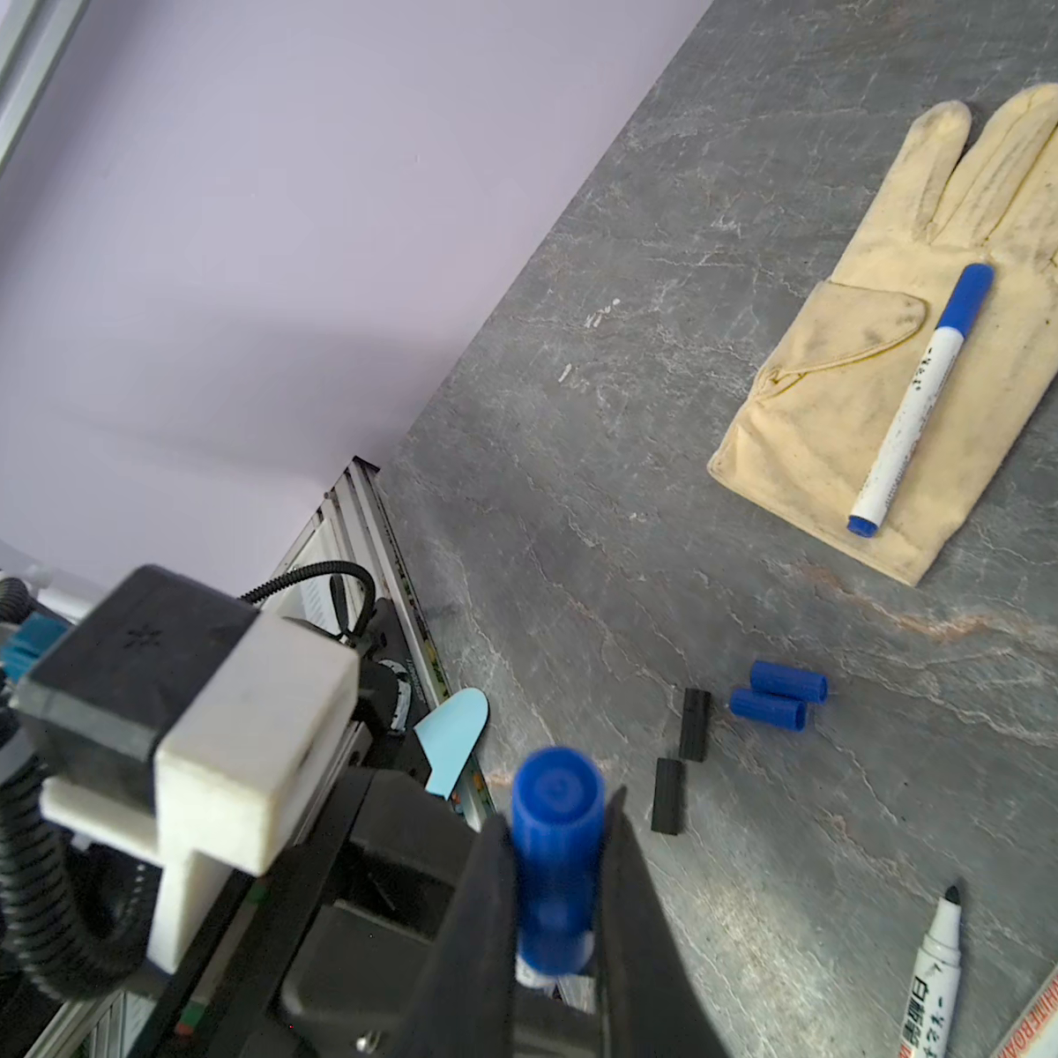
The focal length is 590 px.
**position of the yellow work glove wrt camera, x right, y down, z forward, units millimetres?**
[239, -139, 285]

